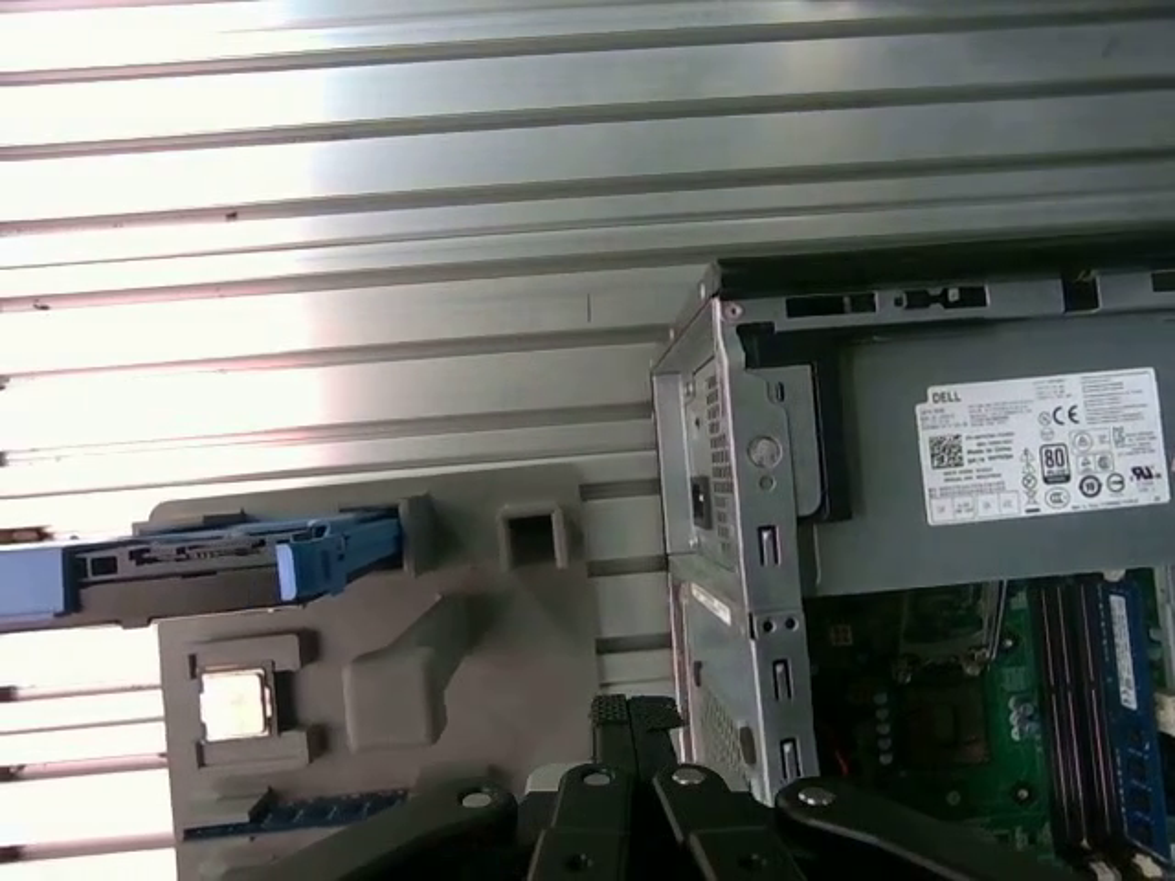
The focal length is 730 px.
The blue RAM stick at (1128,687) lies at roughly 342 mm from the camera.
